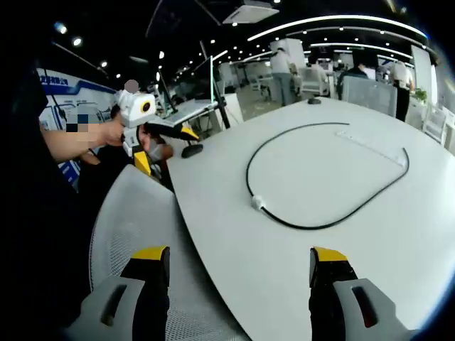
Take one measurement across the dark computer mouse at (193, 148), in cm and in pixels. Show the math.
Actual size: about 9.3 cm
Edge pixels: (181, 155), (202, 145)
Apparent size = sqrt((202 - 181)^2 + (155 - 145)^2) = 23 px
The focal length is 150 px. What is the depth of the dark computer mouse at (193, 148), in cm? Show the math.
Distance = focal length * actual size / apparent size = 150 * 9.3 / 23 = 60.7 cm
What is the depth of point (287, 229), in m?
0.250
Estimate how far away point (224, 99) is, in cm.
78.7
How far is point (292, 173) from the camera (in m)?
0.362
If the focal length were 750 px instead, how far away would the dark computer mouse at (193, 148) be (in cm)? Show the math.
Distance = focal length * actual size / apparent size = 750 * 9.3 / 23 = 303.3 cm
